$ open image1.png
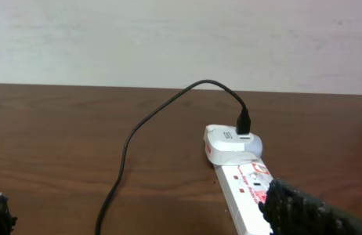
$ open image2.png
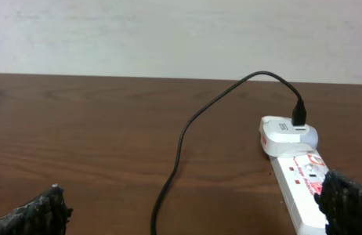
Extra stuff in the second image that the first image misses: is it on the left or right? left
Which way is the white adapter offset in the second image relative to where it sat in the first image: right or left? right
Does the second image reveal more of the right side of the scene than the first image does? no
